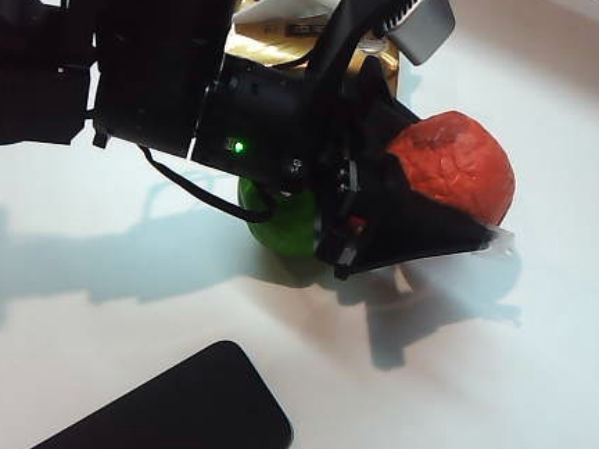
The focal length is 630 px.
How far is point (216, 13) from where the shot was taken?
276 millimetres

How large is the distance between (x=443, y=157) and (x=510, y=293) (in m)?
0.135

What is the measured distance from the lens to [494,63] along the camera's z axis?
54.3 cm

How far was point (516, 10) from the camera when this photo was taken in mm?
585

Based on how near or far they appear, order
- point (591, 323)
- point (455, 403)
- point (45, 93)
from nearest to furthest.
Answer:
point (45, 93) → point (455, 403) → point (591, 323)

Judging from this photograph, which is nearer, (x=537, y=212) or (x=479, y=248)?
(x=479, y=248)

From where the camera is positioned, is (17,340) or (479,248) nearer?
(479,248)

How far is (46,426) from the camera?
1.221ft

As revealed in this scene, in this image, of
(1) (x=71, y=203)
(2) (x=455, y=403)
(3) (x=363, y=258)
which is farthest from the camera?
(1) (x=71, y=203)

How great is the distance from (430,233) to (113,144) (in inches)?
12.05

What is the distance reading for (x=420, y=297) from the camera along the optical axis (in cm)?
40.5

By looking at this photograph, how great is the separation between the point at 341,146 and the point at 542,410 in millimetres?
191

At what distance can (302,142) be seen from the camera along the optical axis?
304mm

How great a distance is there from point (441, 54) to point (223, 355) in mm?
333

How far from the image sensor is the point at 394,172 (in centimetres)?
28.6

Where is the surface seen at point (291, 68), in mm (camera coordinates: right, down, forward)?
(-5, -114, 470)

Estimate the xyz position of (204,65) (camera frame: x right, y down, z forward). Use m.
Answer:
(-0.043, -0.072, 0.292)

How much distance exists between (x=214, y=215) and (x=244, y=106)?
0.568 ft

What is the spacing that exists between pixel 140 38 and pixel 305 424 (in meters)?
0.223

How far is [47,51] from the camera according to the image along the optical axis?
277mm

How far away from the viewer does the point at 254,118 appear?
0.301m

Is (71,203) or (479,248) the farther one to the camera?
(71,203)

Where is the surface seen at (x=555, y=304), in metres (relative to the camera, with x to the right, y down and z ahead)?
(0.162, 0.051, 0.394)
